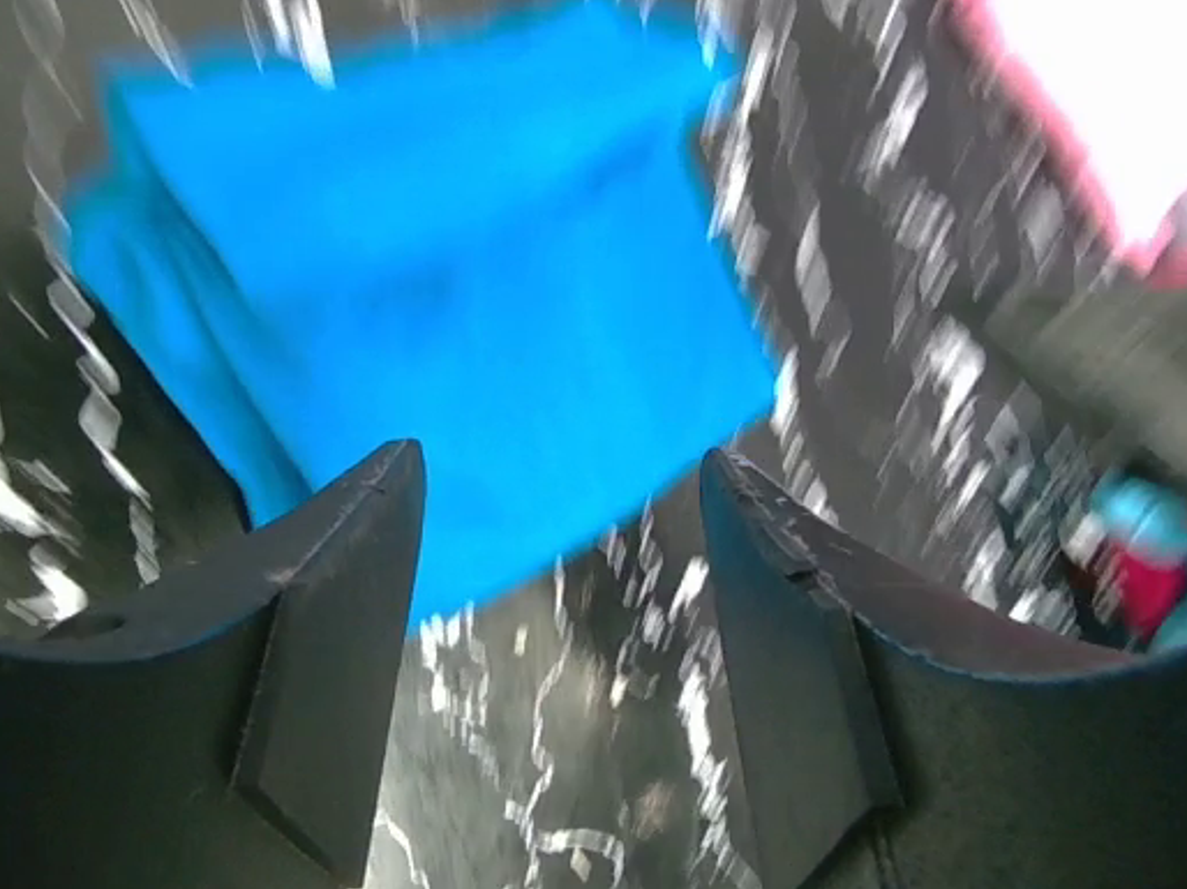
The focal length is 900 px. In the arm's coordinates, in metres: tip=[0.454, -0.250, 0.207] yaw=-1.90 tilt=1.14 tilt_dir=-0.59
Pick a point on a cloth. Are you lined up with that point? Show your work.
Cloth: pixel (449, 250)
Going straight down, the gripper lands at: (295, 509)
Error right in the image ~ 0.036 m
Error up in the image ~ 0.087 m
Image right, in the arm's axes = (cos(yaw), sin(yaw)) = (cos(-1.90), sin(-1.90)) = (-0.323, -0.946)
Image up, in the arm's axes = (-sin(yaw), cos(yaw)) = (0.946, -0.323)
Move = error right * image right + error up * image up = 0.036 * (-0.323, -0.946) + 0.087 * (0.946, -0.323) = (0.071, -0.062) m
New position = tip + move = (0.454, -0.250) + (0.071, -0.062) = (0.525, -0.312) m
Distance to move = sqrt(0.071**2 + (-0.062)**2) = 0.094 m
Lined up (within 0.02 m)? 0.094 >= 0.02, so no
